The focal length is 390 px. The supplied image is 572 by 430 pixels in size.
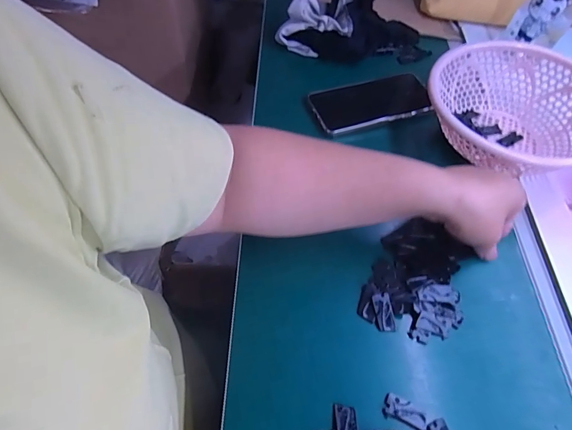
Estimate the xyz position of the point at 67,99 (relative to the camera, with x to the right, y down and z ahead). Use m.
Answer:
(-0.094, -0.049, 0.167)

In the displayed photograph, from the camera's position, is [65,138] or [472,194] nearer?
[65,138]

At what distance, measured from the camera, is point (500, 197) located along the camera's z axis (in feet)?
1.099

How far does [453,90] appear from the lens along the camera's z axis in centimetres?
50.4

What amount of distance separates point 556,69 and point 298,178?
0.387 metres

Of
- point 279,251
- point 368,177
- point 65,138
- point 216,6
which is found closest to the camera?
point 65,138

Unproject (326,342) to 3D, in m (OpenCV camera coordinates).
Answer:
(0.036, 0.114, 0.347)

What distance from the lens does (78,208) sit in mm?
181

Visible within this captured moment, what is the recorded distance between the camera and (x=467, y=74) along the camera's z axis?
1.652 feet

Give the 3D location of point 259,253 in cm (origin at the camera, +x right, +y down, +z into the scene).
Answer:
(-2.5, 3.6, 36.3)

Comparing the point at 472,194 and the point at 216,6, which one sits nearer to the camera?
the point at 472,194

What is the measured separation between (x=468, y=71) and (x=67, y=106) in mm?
490

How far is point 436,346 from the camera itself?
35.2 centimetres

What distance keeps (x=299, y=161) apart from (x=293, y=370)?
0.178 meters

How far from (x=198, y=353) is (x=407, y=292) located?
10.42 inches

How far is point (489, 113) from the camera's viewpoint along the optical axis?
0.520 meters

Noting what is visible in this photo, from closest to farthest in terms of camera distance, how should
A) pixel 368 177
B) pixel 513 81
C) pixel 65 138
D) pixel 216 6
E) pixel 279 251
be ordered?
pixel 65 138 < pixel 368 177 < pixel 279 251 < pixel 513 81 < pixel 216 6

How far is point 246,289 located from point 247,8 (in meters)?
0.808

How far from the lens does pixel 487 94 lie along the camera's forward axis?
518 millimetres

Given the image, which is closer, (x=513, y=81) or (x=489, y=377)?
(x=489, y=377)

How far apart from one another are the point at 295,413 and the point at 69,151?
0.848 ft

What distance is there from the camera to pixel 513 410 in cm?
32.8

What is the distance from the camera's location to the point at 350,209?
343 millimetres
